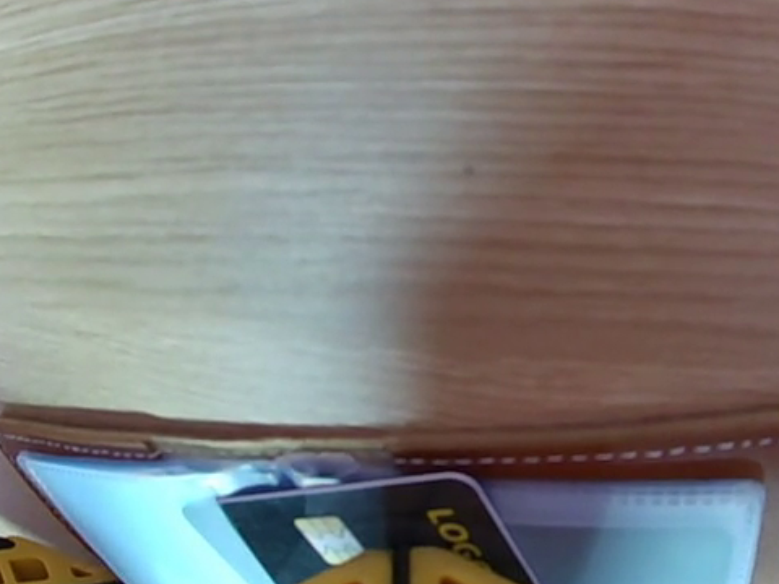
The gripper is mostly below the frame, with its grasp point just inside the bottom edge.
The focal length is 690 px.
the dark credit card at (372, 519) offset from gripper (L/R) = left 5 millimetres
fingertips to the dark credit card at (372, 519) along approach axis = 7 millimetres
